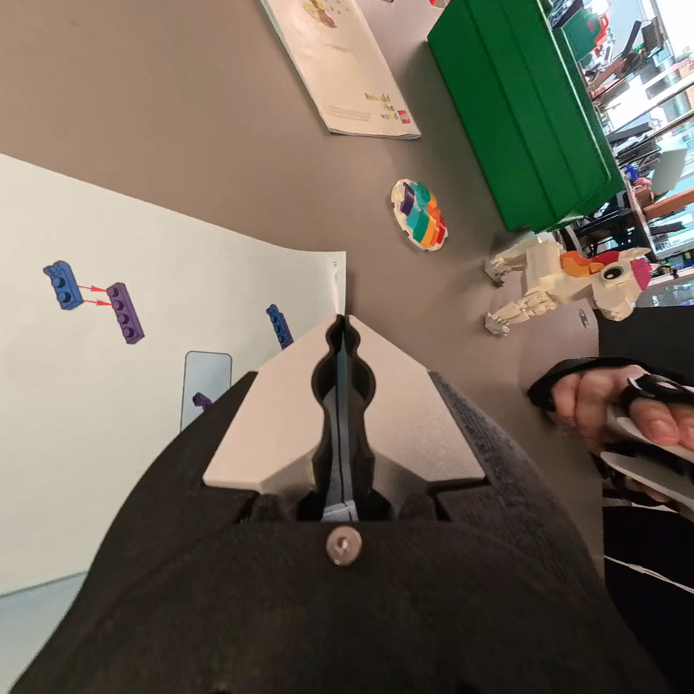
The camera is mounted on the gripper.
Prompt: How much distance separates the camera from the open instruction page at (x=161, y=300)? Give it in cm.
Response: Around 11.1 cm

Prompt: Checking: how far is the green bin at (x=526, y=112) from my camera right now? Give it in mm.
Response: Around 317 mm

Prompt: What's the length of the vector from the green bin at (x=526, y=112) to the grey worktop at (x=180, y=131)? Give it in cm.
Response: Around 36.3 cm

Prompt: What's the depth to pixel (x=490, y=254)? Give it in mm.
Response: Around 322 mm

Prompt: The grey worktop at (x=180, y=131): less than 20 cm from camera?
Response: Yes

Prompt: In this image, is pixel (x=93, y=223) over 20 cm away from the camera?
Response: No

